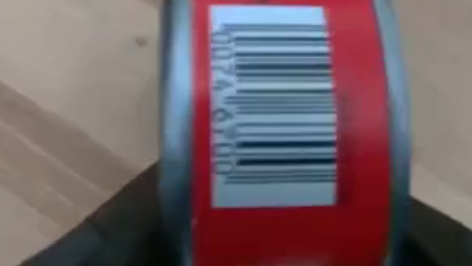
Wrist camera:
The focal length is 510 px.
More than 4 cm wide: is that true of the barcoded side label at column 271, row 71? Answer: No.
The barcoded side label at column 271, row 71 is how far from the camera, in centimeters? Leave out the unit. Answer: 7.3
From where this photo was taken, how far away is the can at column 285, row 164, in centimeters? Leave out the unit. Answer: 7.0
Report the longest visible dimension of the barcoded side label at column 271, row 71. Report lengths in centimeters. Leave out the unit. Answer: 2.9
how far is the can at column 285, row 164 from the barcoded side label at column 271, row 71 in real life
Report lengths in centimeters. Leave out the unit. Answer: 1.3
